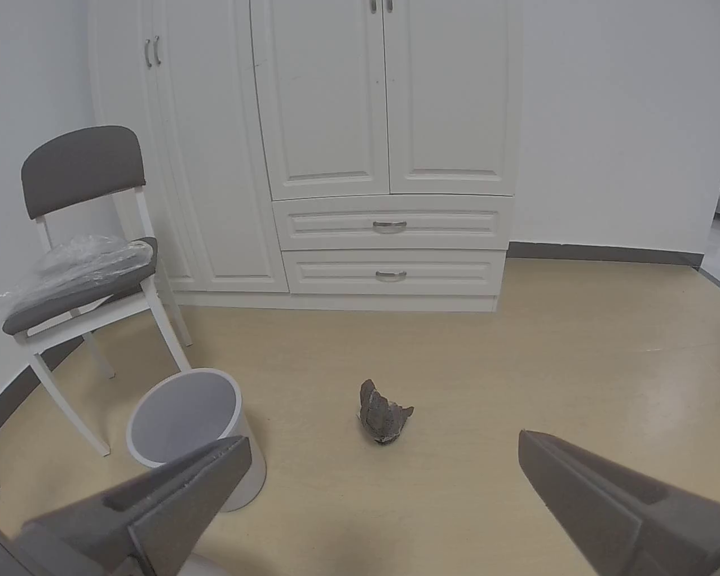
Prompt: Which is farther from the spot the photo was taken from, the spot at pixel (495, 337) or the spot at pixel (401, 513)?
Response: The spot at pixel (495, 337)

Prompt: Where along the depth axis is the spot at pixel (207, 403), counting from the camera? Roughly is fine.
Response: 23 inches

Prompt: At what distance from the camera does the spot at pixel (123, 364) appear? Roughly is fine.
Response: 37 inches

